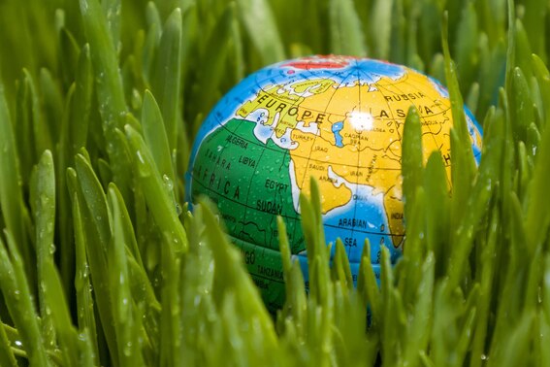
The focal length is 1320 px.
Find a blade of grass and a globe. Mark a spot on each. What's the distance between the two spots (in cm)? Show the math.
Blade of grass: pixel (169, 75), depth ≈ 37.3 cm
Globe: pixel (316, 146), depth ≈ 34.1 cm
Offset across the image ≈ 4.7 cm
Depth offset = 37.3 − 34.1 = 3.2 cm
Total distance = √(offset across the image² + depth offset²) = √(4.7² + 3.2²) = 5.7 cm
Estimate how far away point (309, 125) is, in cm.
34.4
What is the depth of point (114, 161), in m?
0.353
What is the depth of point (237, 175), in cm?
34.6
